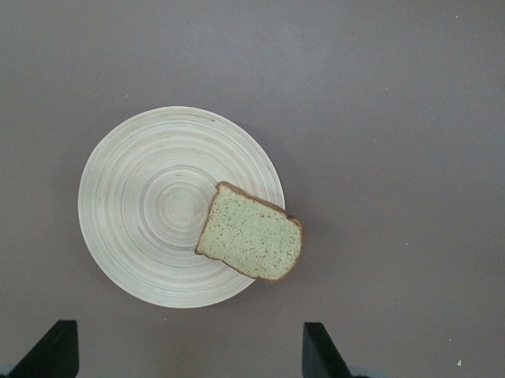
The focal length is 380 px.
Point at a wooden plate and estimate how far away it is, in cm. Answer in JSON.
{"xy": [145, 206], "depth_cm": 57.4}
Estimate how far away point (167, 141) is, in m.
0.542
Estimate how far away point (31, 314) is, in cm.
63.0
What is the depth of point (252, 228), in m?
0.533
